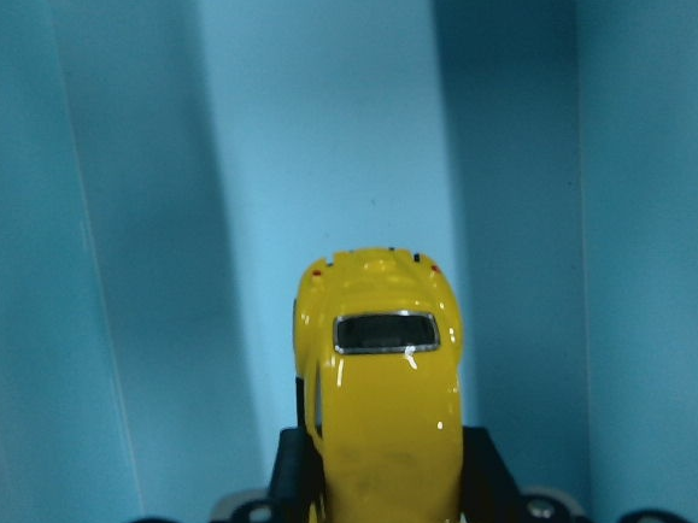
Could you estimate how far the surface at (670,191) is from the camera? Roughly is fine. roughly 20 cm
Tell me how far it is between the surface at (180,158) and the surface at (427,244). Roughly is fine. roughly 11 cm
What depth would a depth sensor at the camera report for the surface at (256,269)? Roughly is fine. roughly 25 cm
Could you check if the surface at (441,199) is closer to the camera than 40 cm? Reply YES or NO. YES
